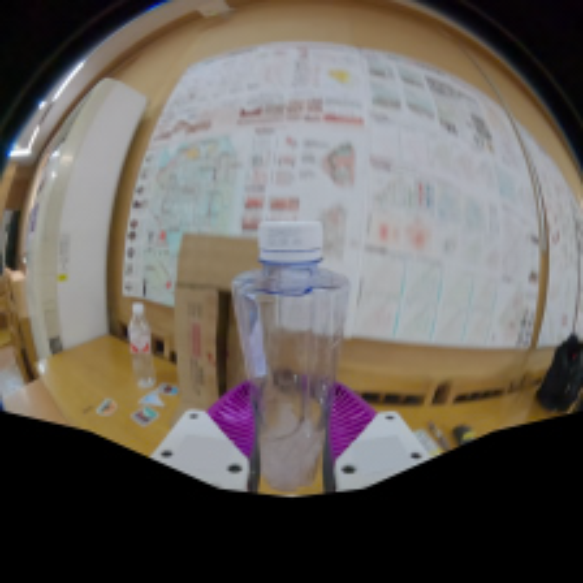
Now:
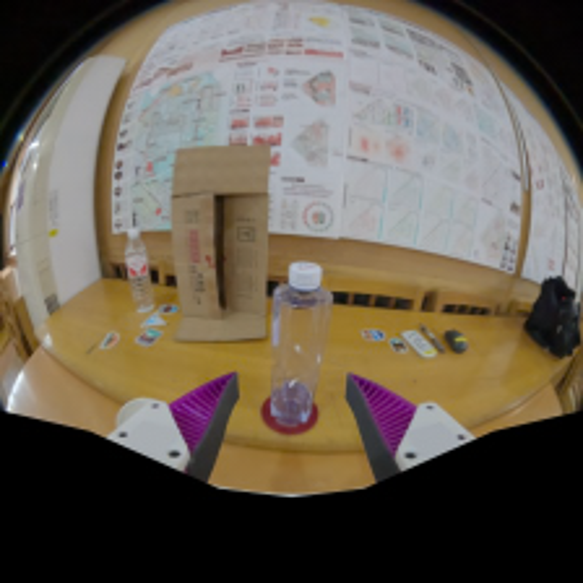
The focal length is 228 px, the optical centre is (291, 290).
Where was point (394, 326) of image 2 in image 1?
hidden
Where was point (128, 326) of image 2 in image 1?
[127, 398]
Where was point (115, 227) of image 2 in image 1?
[126, 289]
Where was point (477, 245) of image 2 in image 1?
[494, 330]
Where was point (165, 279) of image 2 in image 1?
[170, 355]
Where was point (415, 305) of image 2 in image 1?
[425, 400]
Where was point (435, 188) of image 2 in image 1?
[455, 276]
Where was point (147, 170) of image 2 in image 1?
[160, 238]
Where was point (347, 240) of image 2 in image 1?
[360, 338]
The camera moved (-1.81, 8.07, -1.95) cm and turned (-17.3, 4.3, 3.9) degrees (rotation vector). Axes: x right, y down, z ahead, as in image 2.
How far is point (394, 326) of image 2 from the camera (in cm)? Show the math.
Match in image 1: hidden, so can't triangulate
Depth by eye ≈ 57.4 cm
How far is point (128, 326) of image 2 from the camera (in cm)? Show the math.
Match in image 1: (127, 398)
Lens distortion: too large to triangulate
Depth by eye ≈ 46.0 cm
